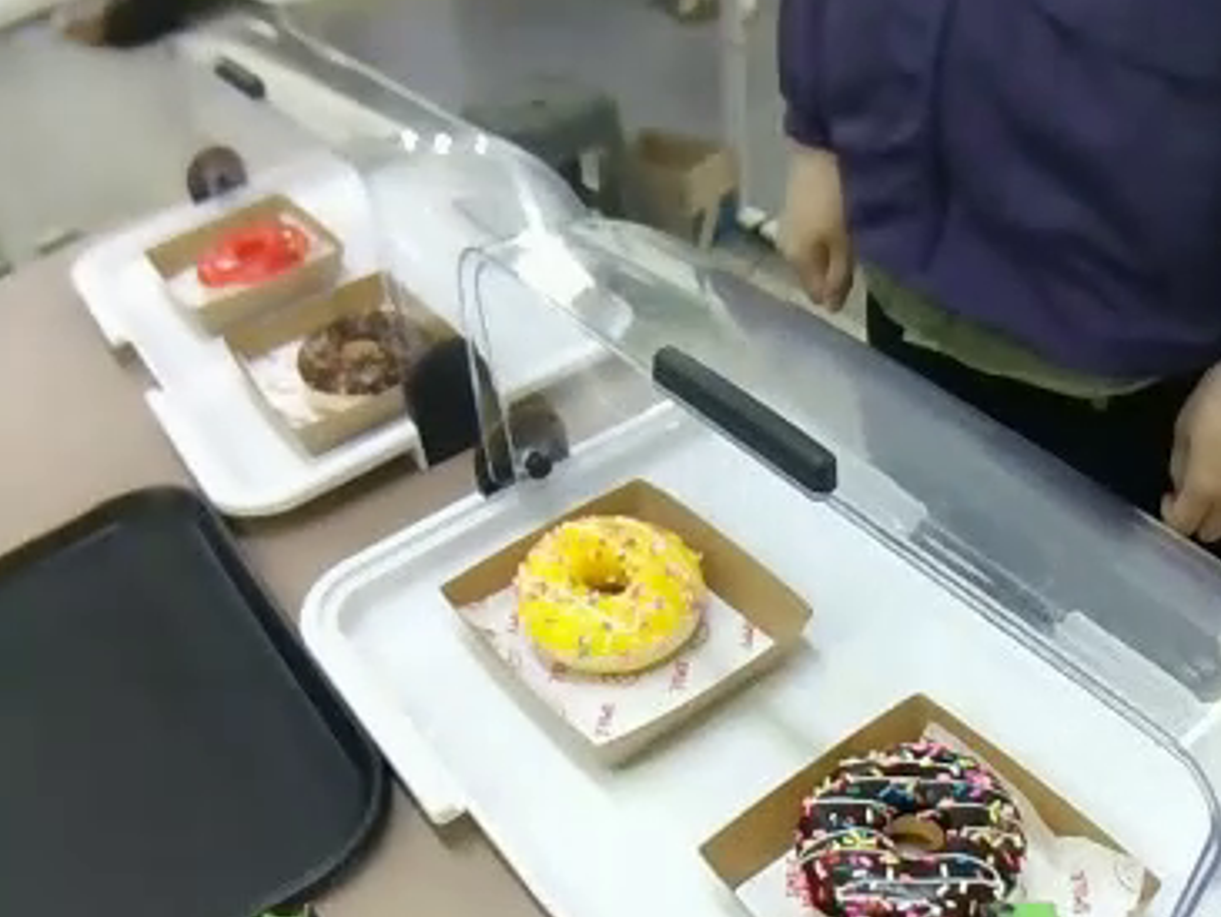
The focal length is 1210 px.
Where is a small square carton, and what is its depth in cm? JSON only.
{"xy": [215, 312], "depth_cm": 84.3}
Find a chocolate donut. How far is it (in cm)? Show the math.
Pixel: (914, 845)
Endpoints: (802, 871), (1017, 820)
Span in pixels = sqrt((1017 - 802)^2 + (871 - 820)^2) = 221 px
Actual span: about 9.0 cm
Distance from the camera = focal length * actual span / span in pixels = 1210 * 9.0 / 221 = 49.3 cm
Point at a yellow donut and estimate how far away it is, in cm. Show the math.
Pixel: (610, 587)
Endpoints: (520, 595), (704, 595)
Span in pixels = 704 - 520 = 184 px
Actual span: about 9.0 cm
Distance from the camera = focal length * actual span / span in pixels = 1210 * 9.0 / 184 = 59.2 cm
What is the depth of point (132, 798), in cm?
54.6
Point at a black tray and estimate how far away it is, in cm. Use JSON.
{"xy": [112, 764], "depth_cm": 56.1}
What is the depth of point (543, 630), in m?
0.579
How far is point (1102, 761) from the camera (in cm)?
52.9
